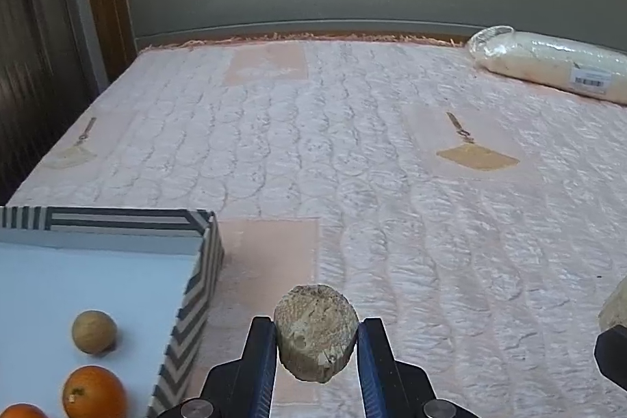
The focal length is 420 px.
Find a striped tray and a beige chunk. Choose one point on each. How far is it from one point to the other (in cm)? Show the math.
Striped tray: at (135, 221), depth ≈ 24.3 cm
Beige chunk: at (313, 317), depth ≈ 11.8 cm
Offset across the image ≈ 11.4 cm
Depth offset = 24.3 - 11.8 = 12.5 cm
Total distance = √(offset across the image² + depth offset²) = √(11.4² + 12.5²) = 16.9 cm
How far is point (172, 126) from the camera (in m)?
0.392
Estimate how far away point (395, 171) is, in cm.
32.4
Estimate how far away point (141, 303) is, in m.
0.228
